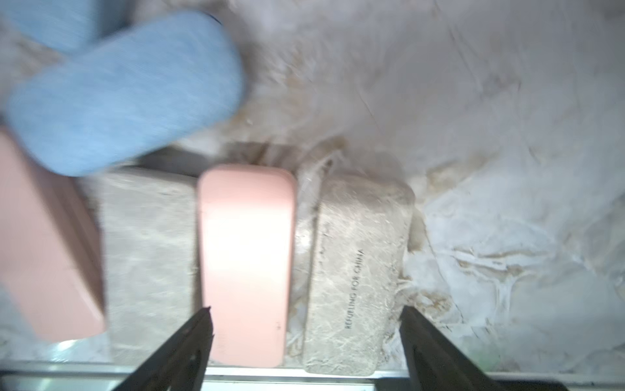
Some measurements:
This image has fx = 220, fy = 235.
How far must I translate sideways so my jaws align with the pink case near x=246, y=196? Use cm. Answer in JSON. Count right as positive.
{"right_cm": -4.4}
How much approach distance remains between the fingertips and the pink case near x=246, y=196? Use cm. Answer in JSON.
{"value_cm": 7.2}
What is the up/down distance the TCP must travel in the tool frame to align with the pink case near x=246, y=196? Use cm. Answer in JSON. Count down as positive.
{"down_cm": -1.9}
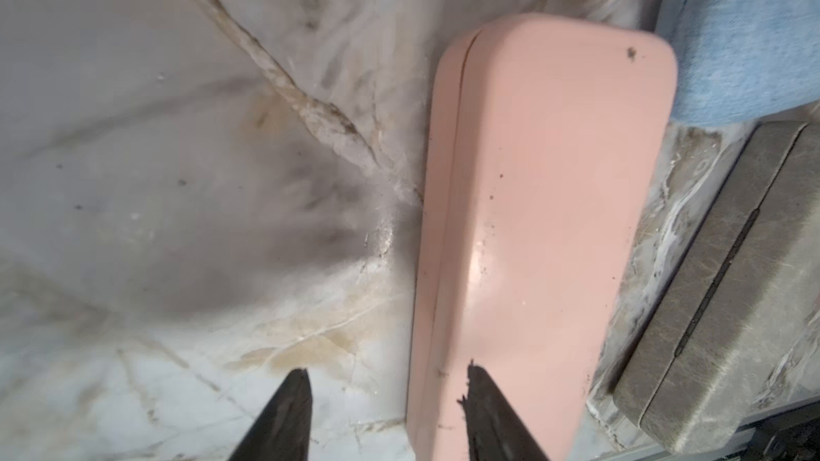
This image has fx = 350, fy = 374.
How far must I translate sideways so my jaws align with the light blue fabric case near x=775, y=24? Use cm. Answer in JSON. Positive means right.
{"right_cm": 11.9}
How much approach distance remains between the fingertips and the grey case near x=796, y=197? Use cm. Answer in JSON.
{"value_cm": 7.3}
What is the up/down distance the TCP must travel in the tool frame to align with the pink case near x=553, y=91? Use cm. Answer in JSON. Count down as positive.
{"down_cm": -6.7}
